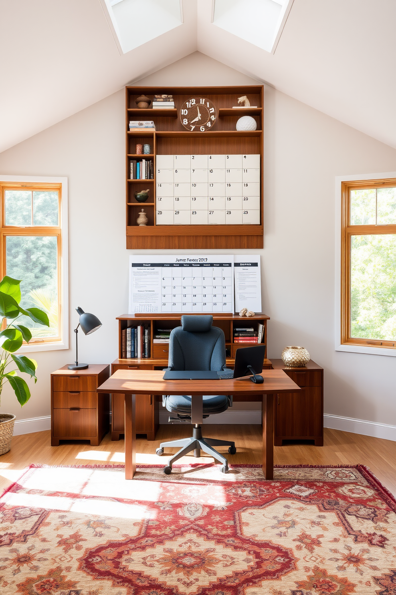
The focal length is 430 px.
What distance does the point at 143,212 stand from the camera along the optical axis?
4.36 metres

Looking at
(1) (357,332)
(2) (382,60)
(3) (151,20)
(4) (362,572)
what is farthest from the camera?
(1) (357,332)

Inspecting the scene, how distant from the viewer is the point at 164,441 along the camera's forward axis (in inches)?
155

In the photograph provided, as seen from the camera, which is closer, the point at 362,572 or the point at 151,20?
the point at 362,572

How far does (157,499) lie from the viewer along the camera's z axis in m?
2.84

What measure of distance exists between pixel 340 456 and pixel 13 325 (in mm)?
3196

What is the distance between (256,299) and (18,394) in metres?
2.36

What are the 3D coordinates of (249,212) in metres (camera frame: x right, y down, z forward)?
(0.52, -0.86, 4.34)

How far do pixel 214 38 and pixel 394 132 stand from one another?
71.3 inches

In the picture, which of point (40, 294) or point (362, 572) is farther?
point (40, 294)

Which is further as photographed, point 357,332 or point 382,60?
point 357,332

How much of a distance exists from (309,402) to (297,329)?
2.67 feet

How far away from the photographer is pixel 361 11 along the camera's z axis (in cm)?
257

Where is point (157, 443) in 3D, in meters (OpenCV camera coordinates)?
(-0.36, 1.32, 3.88)

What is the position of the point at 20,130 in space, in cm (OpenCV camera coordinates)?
(-166, -156, 402)

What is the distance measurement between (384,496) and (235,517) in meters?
1.06

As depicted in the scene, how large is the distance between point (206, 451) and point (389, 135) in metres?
3.16

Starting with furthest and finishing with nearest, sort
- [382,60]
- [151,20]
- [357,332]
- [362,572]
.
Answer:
[357,332] > [151,20] > [382,60] > [362,572]

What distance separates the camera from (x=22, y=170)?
14.0 feet

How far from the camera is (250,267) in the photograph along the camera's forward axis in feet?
14.4

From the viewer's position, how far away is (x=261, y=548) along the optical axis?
230cm

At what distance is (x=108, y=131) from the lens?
436 centimetres

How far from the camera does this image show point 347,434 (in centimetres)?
416
